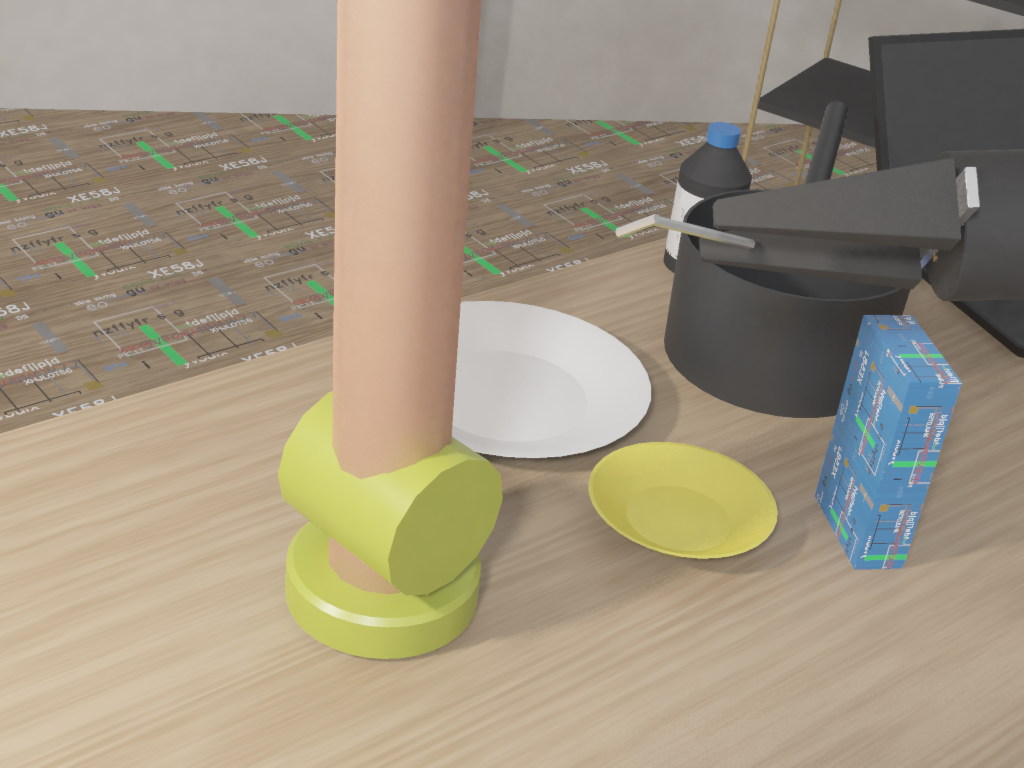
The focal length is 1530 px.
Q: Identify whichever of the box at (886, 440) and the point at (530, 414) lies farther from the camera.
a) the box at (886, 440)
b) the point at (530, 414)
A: b) the point at (530, 414)
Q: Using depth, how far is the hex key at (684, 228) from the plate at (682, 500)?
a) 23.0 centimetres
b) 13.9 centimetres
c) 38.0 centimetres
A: c) 38.0 centimetres
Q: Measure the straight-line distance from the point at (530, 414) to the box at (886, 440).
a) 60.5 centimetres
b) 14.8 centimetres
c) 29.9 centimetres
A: c) 29.9 centimetres
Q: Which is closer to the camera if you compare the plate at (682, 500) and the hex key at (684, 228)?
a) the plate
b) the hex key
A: b) the hex key
